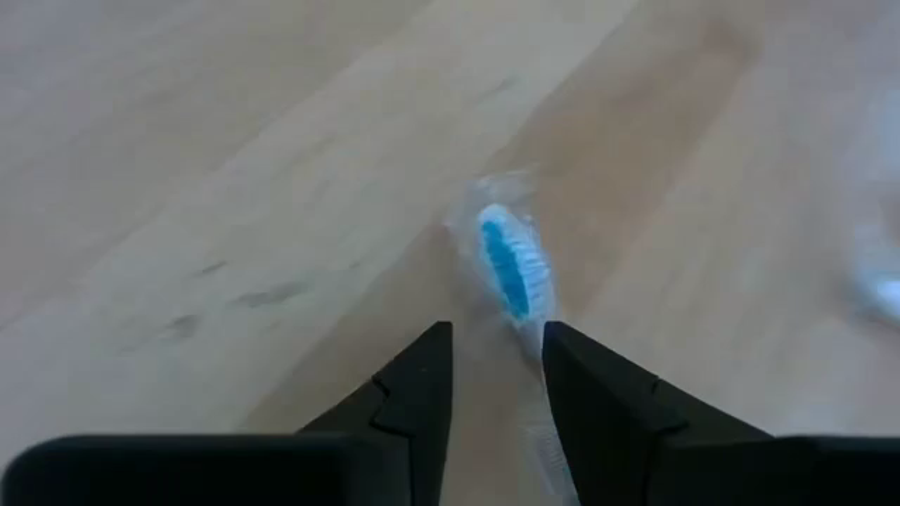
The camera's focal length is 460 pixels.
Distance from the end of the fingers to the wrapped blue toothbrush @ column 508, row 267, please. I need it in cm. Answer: approx. 1.9 cm
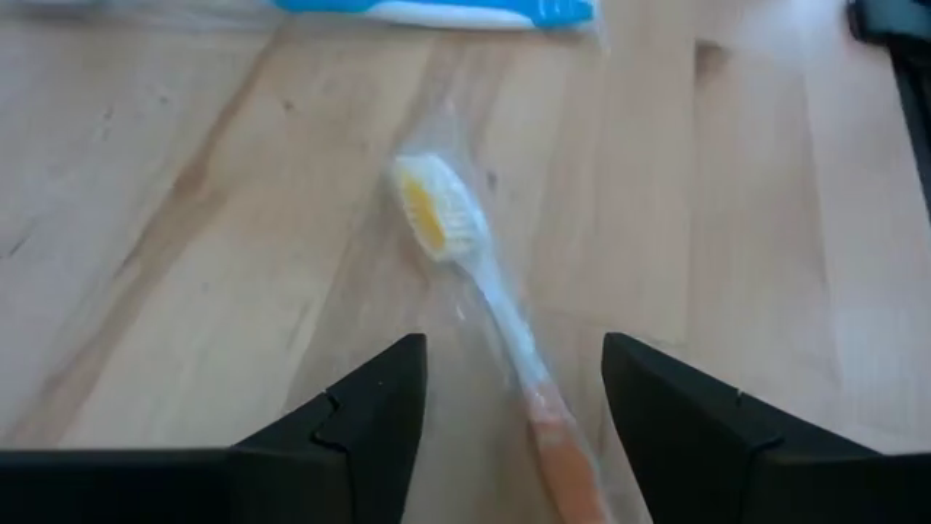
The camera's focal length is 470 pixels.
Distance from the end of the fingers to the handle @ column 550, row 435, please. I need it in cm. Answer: approx. 2.4 cm
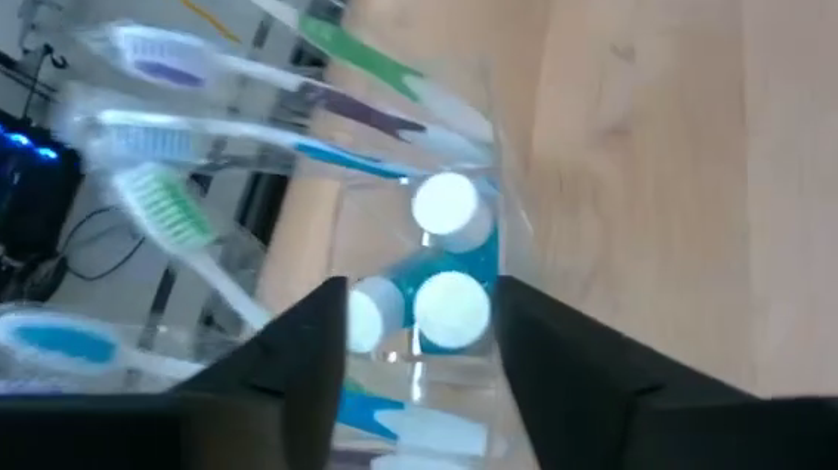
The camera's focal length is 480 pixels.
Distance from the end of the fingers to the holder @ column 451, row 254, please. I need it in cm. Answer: approx. 5.9 cm
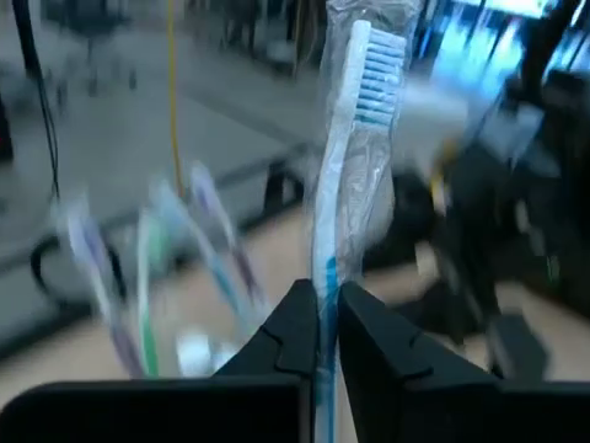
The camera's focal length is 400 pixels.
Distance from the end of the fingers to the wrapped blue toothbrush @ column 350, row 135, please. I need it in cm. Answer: approx. 4.6 cm
